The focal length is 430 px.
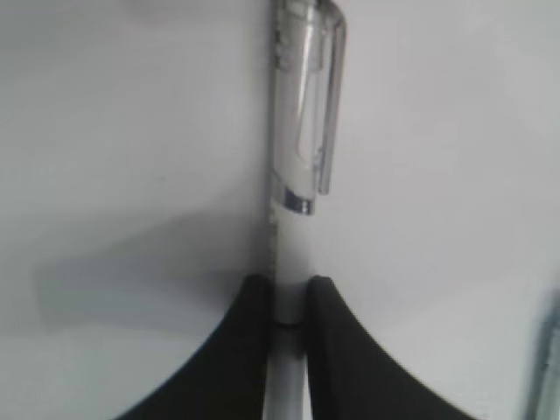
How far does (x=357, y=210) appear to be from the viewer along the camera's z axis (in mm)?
123

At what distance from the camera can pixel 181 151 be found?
10.9 cm

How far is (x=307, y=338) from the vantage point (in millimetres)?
115

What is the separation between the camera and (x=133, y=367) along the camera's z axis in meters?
0.126

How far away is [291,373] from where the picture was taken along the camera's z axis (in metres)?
0.123

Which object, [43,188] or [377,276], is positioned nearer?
[43,188]

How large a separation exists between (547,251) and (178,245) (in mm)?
116

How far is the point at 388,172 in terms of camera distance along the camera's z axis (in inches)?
4.75

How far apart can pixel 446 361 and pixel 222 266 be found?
0.086 metres

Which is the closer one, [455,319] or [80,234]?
[80,234]

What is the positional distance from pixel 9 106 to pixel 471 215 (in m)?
0.126

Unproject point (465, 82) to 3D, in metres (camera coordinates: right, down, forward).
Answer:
(0.050, -0.031, 0.117)

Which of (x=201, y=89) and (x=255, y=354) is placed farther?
(x=201, y=89)

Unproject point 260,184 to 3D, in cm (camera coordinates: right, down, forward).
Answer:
(-0.5, -0.3, 11.6)

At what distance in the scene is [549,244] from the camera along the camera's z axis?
140mm

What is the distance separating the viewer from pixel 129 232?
11.3 centimetres

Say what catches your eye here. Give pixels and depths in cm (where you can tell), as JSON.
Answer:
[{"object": "white table", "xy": [130, 130], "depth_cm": 10.5}, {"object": "clear pen", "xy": [298, 130]}]

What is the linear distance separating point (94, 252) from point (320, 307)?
60mm
